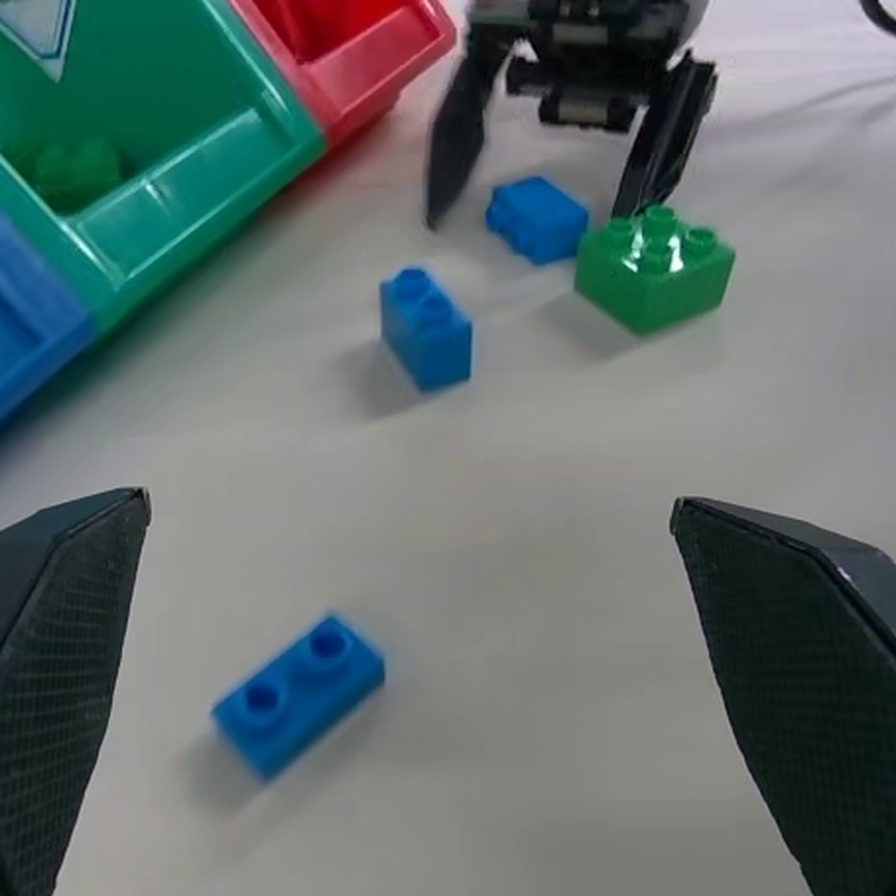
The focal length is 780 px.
the flat blue brick located at [298, 694] distance to camera	14.9 cm
the flat blue brick located at [298, 694] est. width	1.7 cm
physical length of the flat blue brick located at [298, 694]	3.2 cm
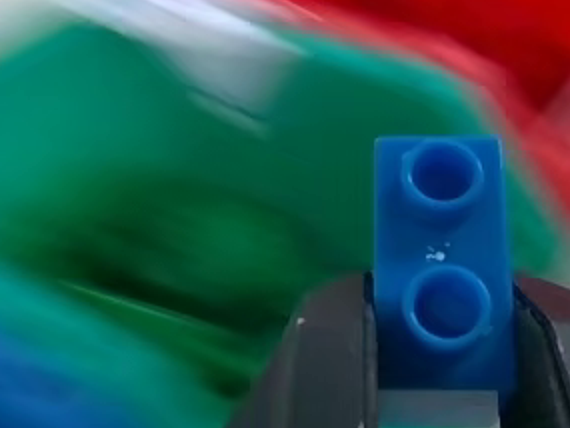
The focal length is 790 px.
the small blue block located at [439, 265] distance to camera	8.7 cm
the small blue block located at [439, 265] est. width	1.5 cm
